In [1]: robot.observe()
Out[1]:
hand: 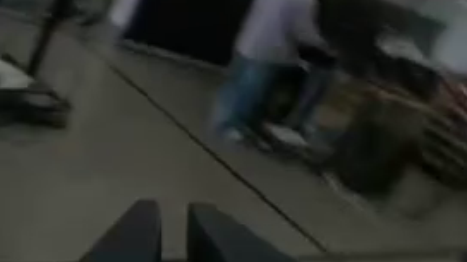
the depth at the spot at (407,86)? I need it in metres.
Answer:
4.41 m
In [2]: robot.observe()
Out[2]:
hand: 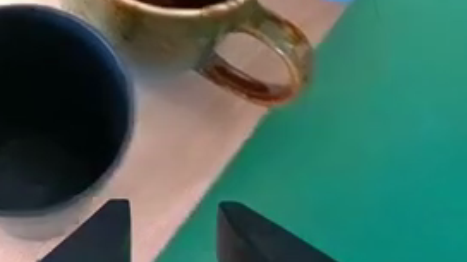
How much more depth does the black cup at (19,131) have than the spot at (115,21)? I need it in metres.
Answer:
0.06 m
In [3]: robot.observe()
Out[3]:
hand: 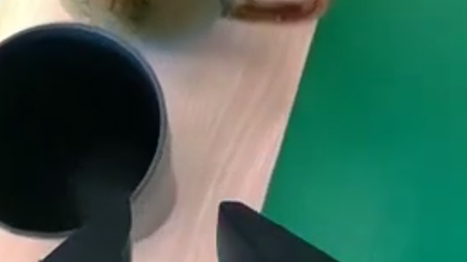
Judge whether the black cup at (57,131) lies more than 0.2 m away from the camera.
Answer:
yes
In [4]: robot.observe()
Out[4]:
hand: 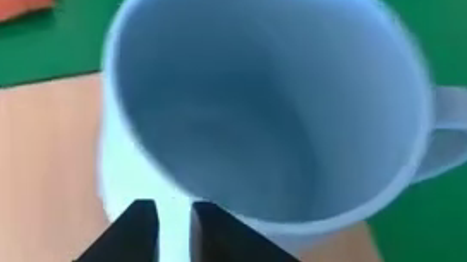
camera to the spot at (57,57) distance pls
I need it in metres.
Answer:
0.29 m
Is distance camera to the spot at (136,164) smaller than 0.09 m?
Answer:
no
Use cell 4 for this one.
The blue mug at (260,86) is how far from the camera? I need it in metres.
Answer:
0.21 m
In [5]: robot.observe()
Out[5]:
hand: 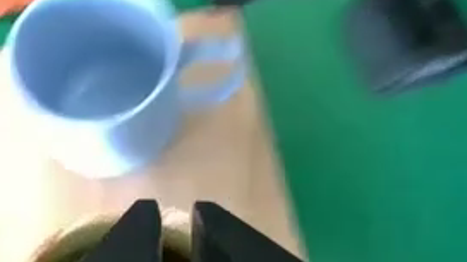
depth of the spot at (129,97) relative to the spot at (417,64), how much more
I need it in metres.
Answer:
0.14 m
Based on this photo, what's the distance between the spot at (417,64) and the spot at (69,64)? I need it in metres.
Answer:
0.20 m
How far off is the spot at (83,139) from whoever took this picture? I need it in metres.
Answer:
0.28 m
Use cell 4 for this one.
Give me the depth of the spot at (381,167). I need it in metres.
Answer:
0.17 m
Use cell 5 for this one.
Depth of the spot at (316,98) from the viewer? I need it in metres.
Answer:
0.41 m
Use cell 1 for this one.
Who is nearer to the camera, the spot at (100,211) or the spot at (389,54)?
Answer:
the spot at (100,211)
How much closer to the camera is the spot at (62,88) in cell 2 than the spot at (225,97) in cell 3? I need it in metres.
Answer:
0.08 m
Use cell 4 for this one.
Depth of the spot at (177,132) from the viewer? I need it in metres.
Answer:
0.22 m
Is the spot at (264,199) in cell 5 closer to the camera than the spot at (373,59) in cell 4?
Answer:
no
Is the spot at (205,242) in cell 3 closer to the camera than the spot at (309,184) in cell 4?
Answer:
no
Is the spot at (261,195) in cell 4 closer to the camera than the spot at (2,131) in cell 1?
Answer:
yes
